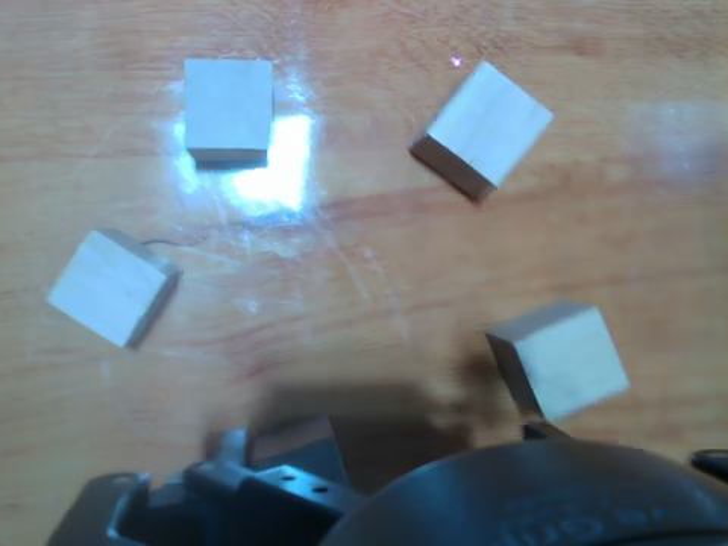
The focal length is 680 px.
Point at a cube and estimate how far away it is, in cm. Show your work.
Pixel: (489, 126)
Opposite edges: (445, 178), (519, 88)
Span in the image = √((519 − 445)² + (178 − 88)²) = 117 px
Physical span ≈ 6.5 cm
Distance from the camera = focal length × physical span ÷ span in the image = 680 × 6.5 ÷ 117 = 37.8 cm
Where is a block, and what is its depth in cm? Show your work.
Pixel: (555, 355)
Opposite edges: (506, 381), (610, 338)
Span in the image = √((610 − 506)² + (381 − 338)²) = 113 px
Physical span ≈ 6.3 cm
Distance from the camera = focal length × physical span ÷ span in the image = 680 × 6.3 ÷ 113 = 37.9 cm
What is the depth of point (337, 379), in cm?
42.9
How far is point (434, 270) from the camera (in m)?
0.427
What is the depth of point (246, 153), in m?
0.391
